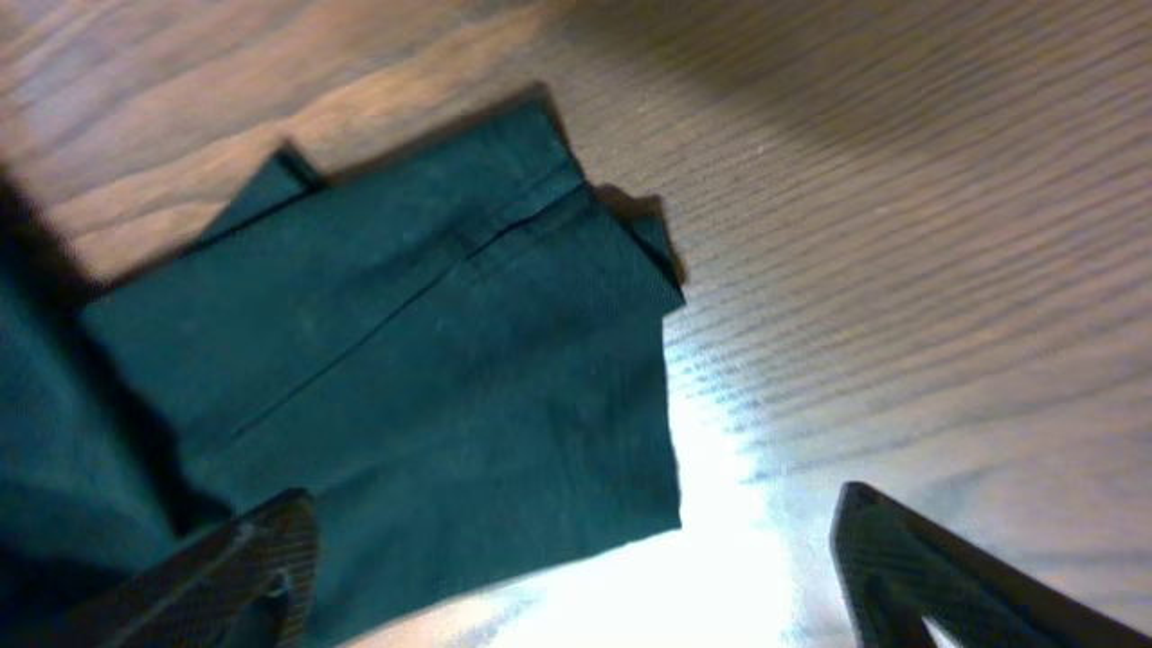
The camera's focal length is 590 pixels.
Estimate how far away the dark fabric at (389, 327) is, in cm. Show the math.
True size ≈ 16.1 cm
Edge pixels: (341, 186), (477, 585)
Size in the image = sqrt((477 - 341)^2 + (585 - 186)^2) = 422 px
Depth = focal length * true size / size in the image = 590 * 16.1 / 422 = 22.5 cm
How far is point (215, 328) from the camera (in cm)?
22.1
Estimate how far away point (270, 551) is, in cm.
8.3
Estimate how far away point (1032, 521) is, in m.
0.193
